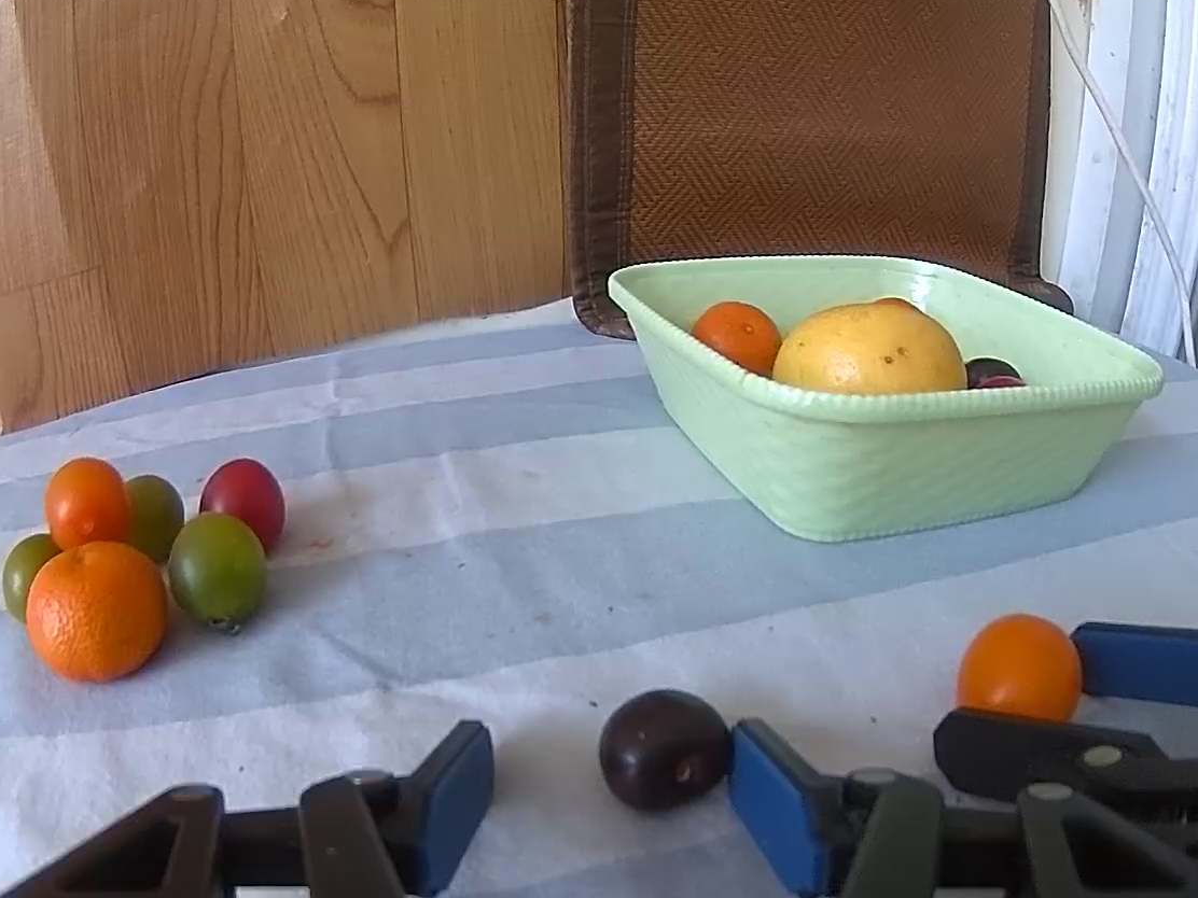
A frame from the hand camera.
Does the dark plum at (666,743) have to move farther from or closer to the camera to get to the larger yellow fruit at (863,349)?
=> Farther
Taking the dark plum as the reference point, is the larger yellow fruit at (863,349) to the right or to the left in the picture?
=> Right
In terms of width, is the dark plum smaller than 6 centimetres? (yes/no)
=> Yes
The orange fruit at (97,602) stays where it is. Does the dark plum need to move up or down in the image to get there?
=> Up
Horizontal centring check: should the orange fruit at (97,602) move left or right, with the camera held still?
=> Right
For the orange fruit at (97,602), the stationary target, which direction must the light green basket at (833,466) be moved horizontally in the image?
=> Left
